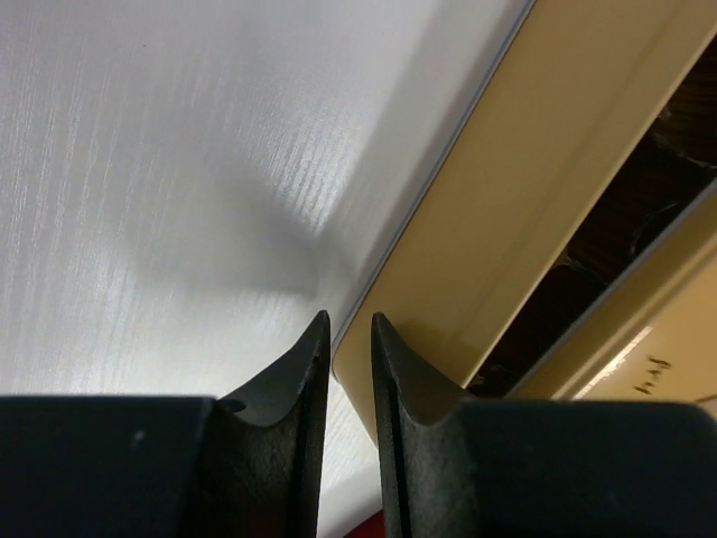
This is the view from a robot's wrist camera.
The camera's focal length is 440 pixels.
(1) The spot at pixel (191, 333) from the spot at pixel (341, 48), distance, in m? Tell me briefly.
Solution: 0.099 m or so.
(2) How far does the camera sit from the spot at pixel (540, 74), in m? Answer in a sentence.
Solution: The spot at pixel (540, 74) sits about 0.129 m away.
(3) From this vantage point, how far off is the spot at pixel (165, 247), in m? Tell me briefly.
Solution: Roughly 0.127 m.
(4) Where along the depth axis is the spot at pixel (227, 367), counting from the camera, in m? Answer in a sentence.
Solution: It's about 0.159 m away.
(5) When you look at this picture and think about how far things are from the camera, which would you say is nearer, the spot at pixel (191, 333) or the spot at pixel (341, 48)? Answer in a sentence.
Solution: The spot at pixel (341, 48) is the nearer one.
